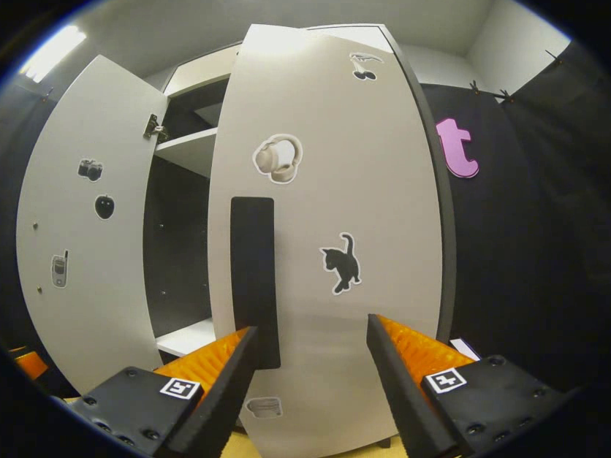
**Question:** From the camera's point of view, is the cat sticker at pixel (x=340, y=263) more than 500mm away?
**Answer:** nope

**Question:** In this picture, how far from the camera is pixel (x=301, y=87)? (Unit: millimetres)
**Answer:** 239mm or so.

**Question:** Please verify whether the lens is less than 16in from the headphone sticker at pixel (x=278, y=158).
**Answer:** yep

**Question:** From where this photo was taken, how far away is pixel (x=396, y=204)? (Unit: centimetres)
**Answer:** Looks like 22.5cm.

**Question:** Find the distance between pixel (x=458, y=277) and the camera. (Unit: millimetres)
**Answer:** Estimated at 603mm.

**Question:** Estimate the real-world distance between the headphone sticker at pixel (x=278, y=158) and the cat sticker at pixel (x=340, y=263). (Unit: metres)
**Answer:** About 0.135m.

